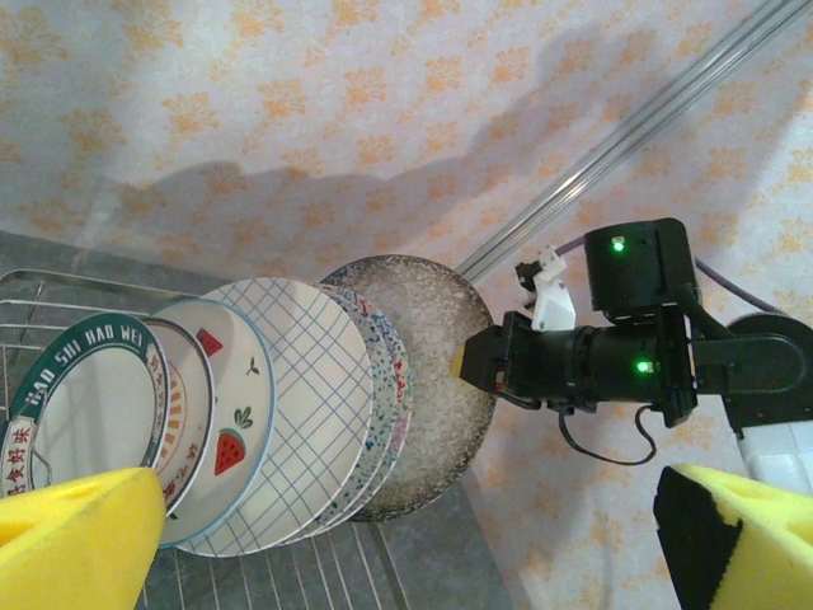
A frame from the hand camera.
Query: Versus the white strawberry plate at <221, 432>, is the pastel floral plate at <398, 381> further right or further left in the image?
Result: right
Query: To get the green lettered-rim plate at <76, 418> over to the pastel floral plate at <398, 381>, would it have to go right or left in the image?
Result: right
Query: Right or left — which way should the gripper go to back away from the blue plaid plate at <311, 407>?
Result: right
